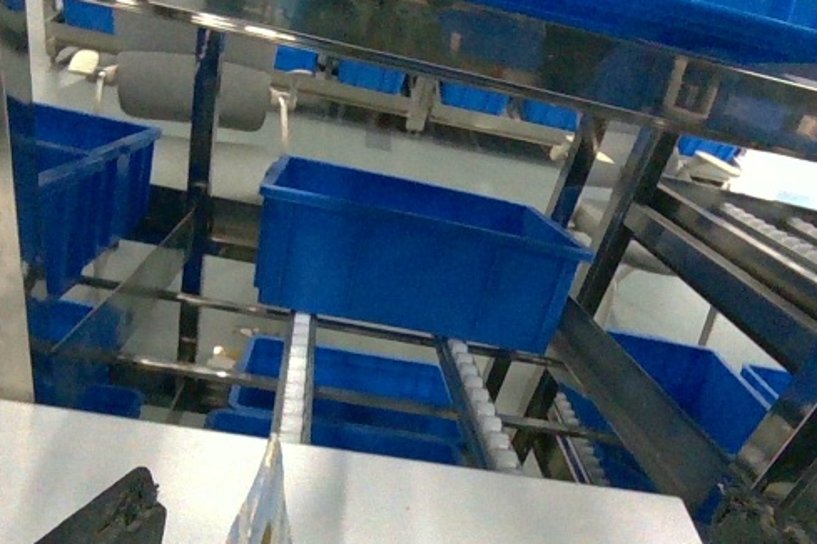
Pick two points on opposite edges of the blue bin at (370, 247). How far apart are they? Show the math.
Physical size ~ 43.8 cm
Edges: (263, 226), (569, 288)
Size in pixels = sqrt((569 - 263)**2 + (288 - 226)**2) = 312 px
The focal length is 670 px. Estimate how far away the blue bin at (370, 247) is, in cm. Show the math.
Depth = focal length * physical size / size in pixels = 670 * 43.8 / 312 = 94.1 cm
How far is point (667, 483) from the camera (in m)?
0.75
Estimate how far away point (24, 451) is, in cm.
48.9
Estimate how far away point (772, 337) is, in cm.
77.9
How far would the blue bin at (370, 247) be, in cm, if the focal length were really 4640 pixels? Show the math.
Depth = focal length * physical size / size in pixels = 4640 * 43.8 / 312 = 651.4 cm
